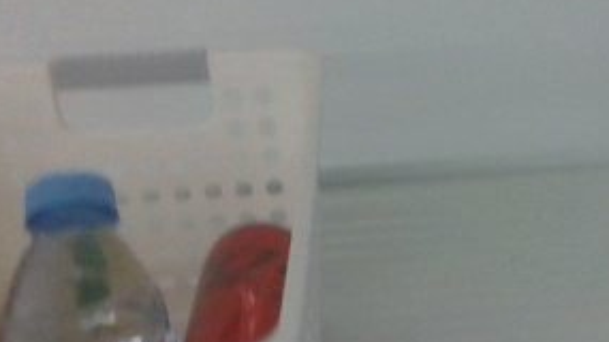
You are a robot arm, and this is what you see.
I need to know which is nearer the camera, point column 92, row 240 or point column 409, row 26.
point column 92, row 240
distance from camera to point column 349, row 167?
approx. 67.2 cm
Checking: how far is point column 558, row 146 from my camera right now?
approx. 65.9 cm
